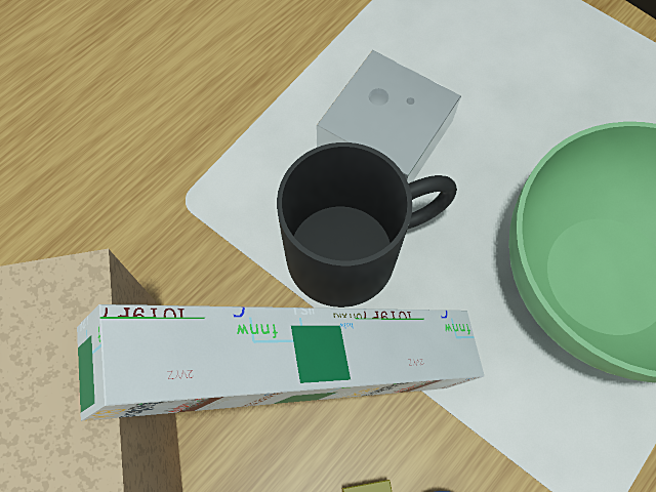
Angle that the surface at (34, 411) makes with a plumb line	90°
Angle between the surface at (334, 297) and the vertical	1°
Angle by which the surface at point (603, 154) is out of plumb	19°
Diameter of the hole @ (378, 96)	0.6 inches
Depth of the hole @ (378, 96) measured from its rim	0.3 inches
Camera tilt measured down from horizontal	69°
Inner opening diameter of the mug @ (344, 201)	2.8 inches
